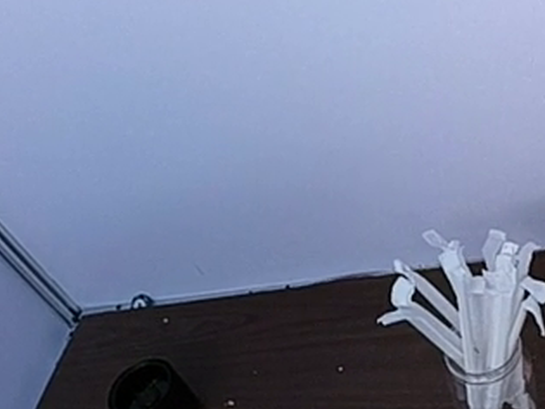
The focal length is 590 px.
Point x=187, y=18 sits 572 mm from the camera.
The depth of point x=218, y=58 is 597 mm.
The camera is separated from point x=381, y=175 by 641 mm.
